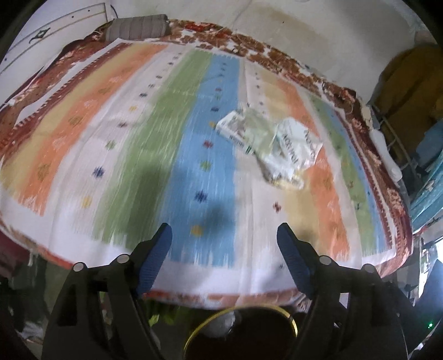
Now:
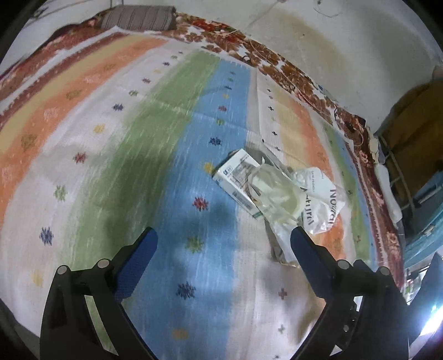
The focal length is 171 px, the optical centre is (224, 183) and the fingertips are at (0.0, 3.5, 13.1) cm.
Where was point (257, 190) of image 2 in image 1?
[245, 132]
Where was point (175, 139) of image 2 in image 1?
[188, 109]
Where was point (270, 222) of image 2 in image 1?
[259, 154]
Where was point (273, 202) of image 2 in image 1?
[256, 136]
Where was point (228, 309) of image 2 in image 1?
[232, 209]
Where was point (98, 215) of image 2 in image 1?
[140, 153]
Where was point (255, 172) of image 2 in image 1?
[243, 121]
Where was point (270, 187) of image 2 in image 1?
[254, 129]
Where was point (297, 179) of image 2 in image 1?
[279, 128]
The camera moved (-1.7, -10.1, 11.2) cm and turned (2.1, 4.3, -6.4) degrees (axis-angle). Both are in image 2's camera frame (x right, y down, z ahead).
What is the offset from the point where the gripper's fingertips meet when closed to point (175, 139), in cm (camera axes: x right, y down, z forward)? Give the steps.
Match in image 1: (188, 109)
Lens distortion: too large to triangulate
Depth ≈ 26.4 cm
Right of the camera ≈ -7.9 cm
Down from the camera ≈ -7.2 cm
Offset = (right, down, depth) - fingertips = (-7.9, -7.2, 26.4) - (0.0, 3.5, 13.1) = (-7.9, -10.7, 13.3) cm
Between the fingers? no
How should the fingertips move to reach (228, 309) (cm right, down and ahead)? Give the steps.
Match in image 1: (232, 209)
Lens distortion: too large to triangulate
Depth ≈ 16.9 cm
Right of the camera ≈ 0.5 cm
Down from the camera ≈ 15.6 cm
Offset = (right, down, depth) - fingertips = (0.5, 15.6, 16.9) - (0.0, 3.5, 13.1) = (0.5, 12.1, 3.8) cm
Between the fingers? no
